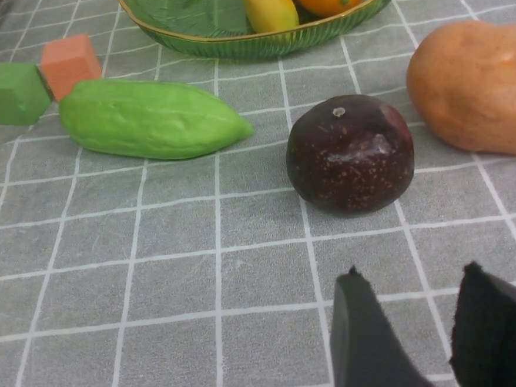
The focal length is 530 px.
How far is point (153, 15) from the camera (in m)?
0.476
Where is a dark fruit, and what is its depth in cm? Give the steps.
Position in the image: (351, 153)
Opposite edges: (286, 165), (413, 144)
Apparent size = √((413 - 286)² + (165 - 144)²) = 129 px
Actual size ≈ 6.2 cm
Depth = focal length × actual size / apparent size = 530 × 6.2 / 129 = 25.5 cm
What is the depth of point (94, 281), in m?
0.288
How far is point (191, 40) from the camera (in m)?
0.392
